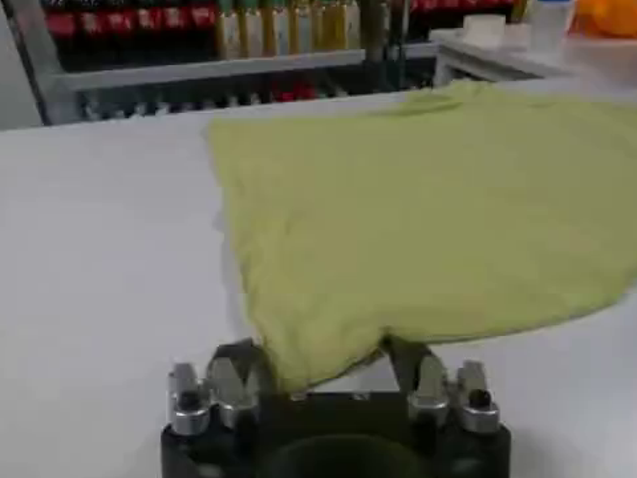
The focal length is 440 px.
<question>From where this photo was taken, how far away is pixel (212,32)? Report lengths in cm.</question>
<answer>123.3 centimetres or so.</answer>
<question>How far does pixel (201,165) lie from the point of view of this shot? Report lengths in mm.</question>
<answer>Looks like 461 millimetres.</answer>
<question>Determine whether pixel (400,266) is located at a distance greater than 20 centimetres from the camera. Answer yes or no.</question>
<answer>Yes</answer>
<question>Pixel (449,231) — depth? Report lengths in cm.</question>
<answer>It's 34.4 centimetres away.</answer>
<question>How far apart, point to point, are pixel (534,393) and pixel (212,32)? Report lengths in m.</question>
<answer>roughly 1.277 metres</answer>
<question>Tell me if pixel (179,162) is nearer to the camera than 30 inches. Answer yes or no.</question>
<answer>Yes</answer>
